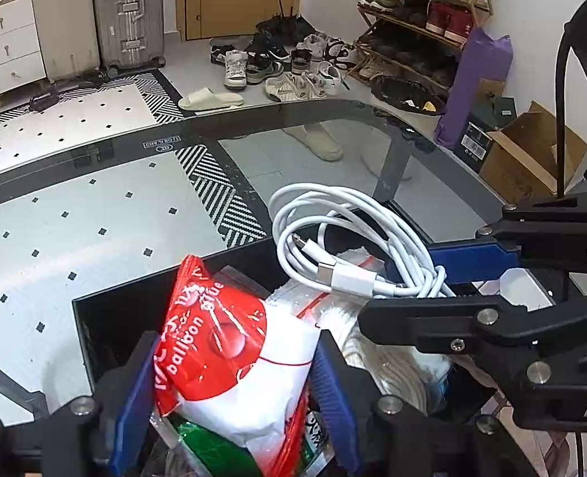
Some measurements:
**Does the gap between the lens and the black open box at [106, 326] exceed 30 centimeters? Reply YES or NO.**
NO

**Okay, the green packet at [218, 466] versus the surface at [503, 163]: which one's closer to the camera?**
the green packet at [218, 466]

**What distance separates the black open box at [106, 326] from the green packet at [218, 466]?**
8.1 centimeters

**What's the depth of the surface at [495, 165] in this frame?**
117.2 centimeters

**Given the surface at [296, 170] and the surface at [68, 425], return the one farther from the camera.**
the surface at [296, 170]

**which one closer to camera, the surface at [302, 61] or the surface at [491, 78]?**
the surface at [491, 78]

